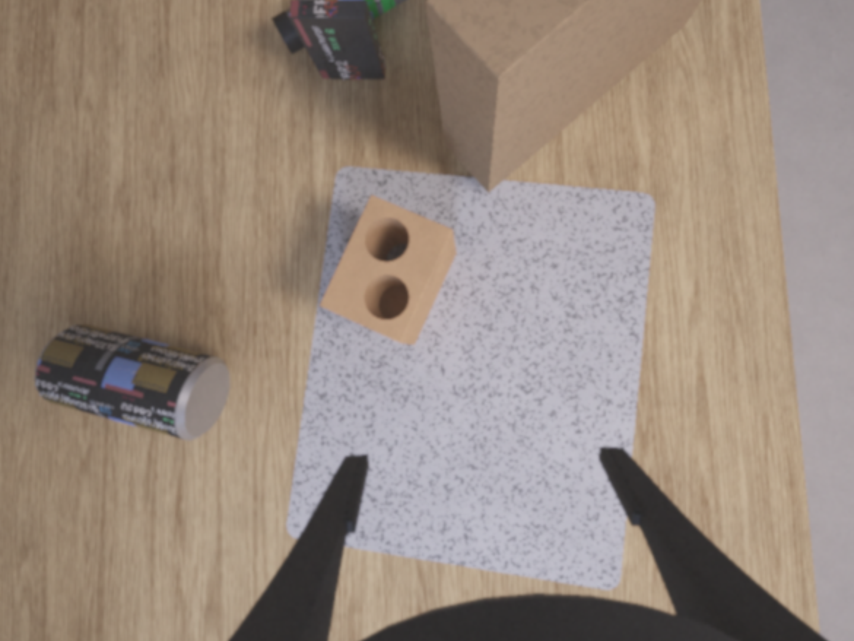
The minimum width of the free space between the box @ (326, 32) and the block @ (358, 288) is 0.129 meters.
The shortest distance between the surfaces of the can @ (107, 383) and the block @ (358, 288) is 0.103 meters.
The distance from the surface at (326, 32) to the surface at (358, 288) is 0.199 meters.
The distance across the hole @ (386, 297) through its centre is 0.031 meters.
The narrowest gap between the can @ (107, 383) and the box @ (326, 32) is 0.254 meters.
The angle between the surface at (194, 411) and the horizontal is 90°.
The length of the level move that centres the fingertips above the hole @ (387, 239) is 0.123 meters.
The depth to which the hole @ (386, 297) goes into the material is 0.049 meters.
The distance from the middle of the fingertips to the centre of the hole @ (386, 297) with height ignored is 0.091 meters.
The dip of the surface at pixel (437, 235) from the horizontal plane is 0°.
